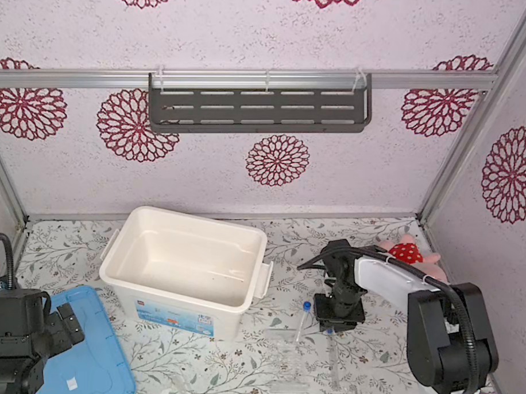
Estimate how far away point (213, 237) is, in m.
0.988
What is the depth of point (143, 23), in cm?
87.4
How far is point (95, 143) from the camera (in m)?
1.095
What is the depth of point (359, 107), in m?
0.954
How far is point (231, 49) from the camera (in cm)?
91.7
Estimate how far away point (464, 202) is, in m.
1.122
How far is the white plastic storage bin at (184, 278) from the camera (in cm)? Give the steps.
Endpoints: (174, 337), (193, 218)
True size ≈ 28.0 cm
Size in pixels = √((193 - 174)² + (337 - 218)²) = 121 px
Focal length ≈ 430 px
Distance from the camera = focal length × true size / size in pixels = 430 × 28.0 / 121 = 99.5 cm
